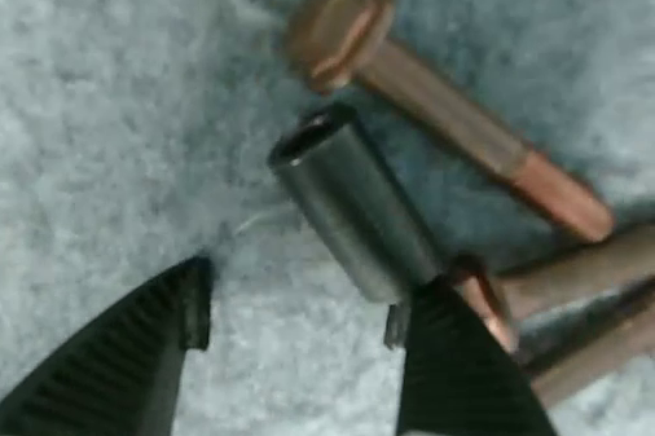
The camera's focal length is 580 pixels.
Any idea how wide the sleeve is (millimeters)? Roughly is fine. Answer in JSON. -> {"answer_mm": 18}
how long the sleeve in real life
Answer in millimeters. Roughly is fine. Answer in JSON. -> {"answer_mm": 40}
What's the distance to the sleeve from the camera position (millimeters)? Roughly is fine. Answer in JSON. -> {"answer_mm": 108}
